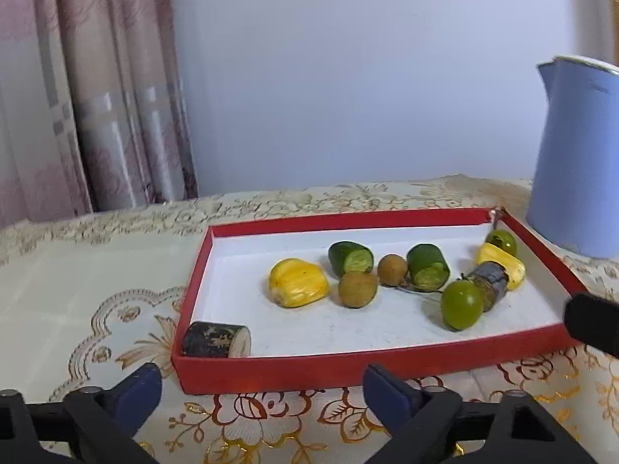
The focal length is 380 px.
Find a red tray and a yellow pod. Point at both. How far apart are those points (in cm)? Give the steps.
Red tray: at (266, 375), depth ≈ 21.5 cm
Yellow pod: at (297, 283), depth ≈ 28.5 cm
Gap across the image ≈ 5.8 cm
Depth gap = 28.5 − 21.5 = 7.0 cm
Total distance = √(gap across the image² + depth gap²) = √(5.8² + 7.0²) = 9.1 cm
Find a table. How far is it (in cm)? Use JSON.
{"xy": [15, 306], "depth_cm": 33.5}
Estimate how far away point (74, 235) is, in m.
0.469
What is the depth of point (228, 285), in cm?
32.8
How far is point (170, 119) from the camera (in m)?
0.968
